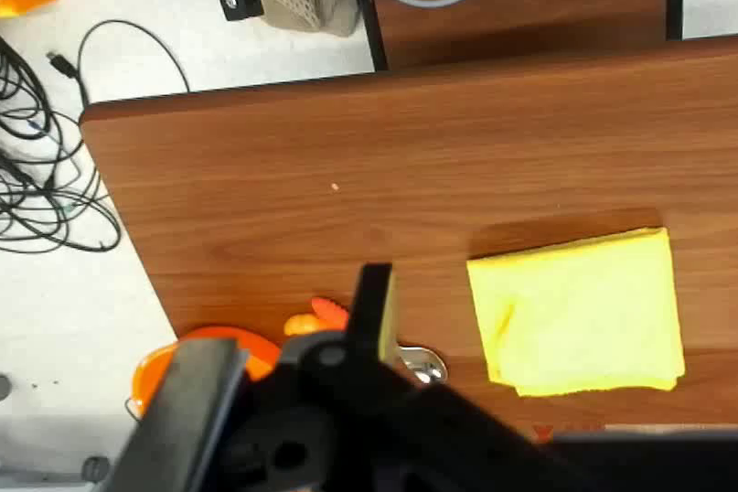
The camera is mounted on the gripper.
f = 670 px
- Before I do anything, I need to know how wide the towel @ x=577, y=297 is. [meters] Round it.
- about 0.16 m
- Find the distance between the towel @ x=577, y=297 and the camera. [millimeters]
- about 517 mm
